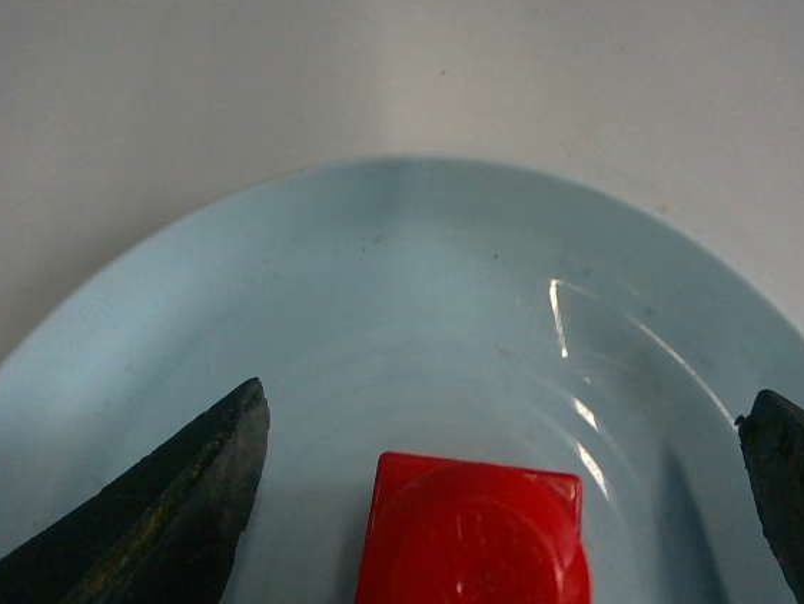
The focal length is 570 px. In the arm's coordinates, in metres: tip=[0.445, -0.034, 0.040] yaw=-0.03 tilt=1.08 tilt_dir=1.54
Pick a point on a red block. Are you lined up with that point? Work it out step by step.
Red block: pixel (462, 531)
Going straight down, the gripper lands at: (498, 437)
Gap right in the image ≈ -0.008 m
Gap up in the image ≈ -0.024 m
Image right, in the arm's axes = (cos(yaw), sin(yaw)) = (cos(-0.03), sin(-0.03)) = (1.000, -0.030)
Image up, in the arm's axes = (-sin(yaw), cos(yaw)) = (0.030, 1.000)
Move = gap right × image right + gap up × image up = -0.008 × (1.000, -0.030) + (-0.024) × (0.030, 1.000) = (-0.009, -0.024) m
Goal = tip + move = (0.445, -0.034) + (-0.009, -0.024) = (0.436, -0.058) m
Length of the move = √((-0.009)² + (-0.024)²) = 0.026 m
Lined up (within 0.02 m)? 0.026 ≥ 0.02, so no
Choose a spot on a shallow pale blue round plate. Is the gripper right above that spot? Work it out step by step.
Shallow pale blue round plate: pixel (462, 309)
Going straight down, the gripper lands at: (498, 437)
Gap right in the image ≈ -0.008 m
Gap up in the image ≈ 0.029 m
Image right, in the arm's axes = (cos(yaw), sin(yaw)) = (cos(-0.03), sin(-0.03)) = (1.000, -0.030)
Image up, in the arm's axes = (-sin(yaw), cos(yaw)) = (0.030, 1.000)
Move = gap right × image right + gap up × image up = -0.008 × (1.000, -0.030) + 0.029 × (0.030, 1.000) = (-0.007, 0.029) m
Goal = tip + move = (0.445, -0.034) + (-0.007, 0.029) = (0.438, -0.005) m
Length of the move = √((-0.007)² + 0.029²) = 0.030 m
Lined up (within 0.02 m)? 0.030 ≥ 0.02, so no
